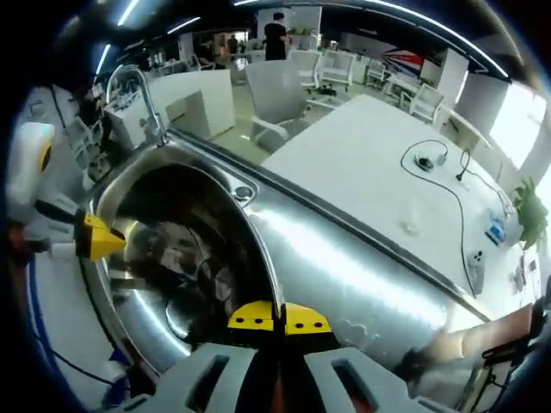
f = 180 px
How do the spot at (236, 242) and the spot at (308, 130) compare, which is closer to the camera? spot at (236, 242)
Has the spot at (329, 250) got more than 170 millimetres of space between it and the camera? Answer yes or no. yes
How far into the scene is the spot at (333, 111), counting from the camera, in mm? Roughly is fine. 707
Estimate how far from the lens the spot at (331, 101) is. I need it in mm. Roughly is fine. 2547
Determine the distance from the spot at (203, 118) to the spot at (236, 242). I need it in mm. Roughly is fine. 1889
